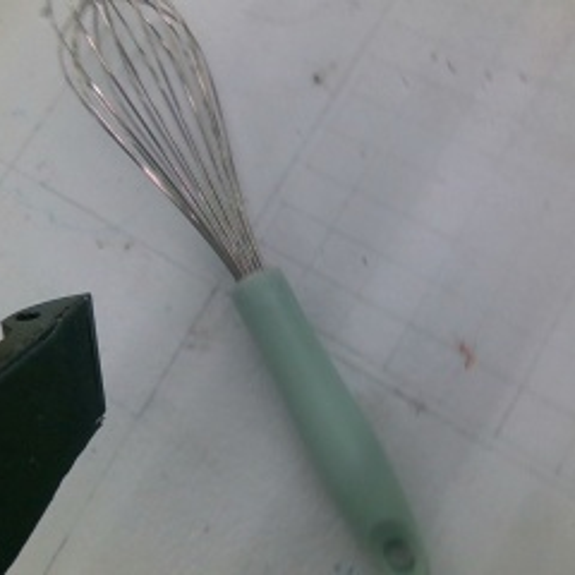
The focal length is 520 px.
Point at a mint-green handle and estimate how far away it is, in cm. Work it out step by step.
Location: (334, 427)
Edges: (305, 440), (361, 412)
Size in the image = √((361 - 305)² + (440 - 412)²) = 63 px
Actual size ≈ 2.4 cm
Depth = focal length · actual size / size in the image = 520 · 2.4 / 63 = 19.8 cm
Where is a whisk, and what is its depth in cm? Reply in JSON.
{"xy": [132, 61], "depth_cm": 25.6}
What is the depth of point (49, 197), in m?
0.247
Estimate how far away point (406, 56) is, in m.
0.232
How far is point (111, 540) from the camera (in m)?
0.207
